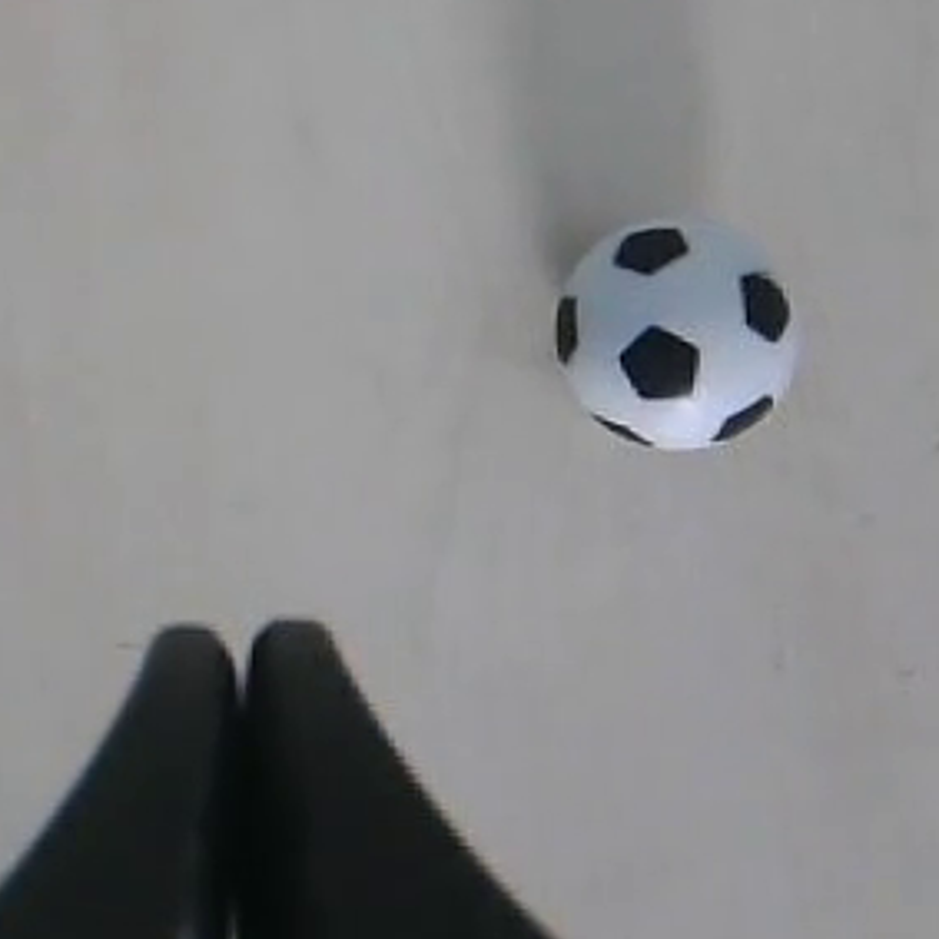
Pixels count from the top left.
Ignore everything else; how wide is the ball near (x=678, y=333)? 3.3 centimeters
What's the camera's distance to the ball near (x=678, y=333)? 23.6 centimeters
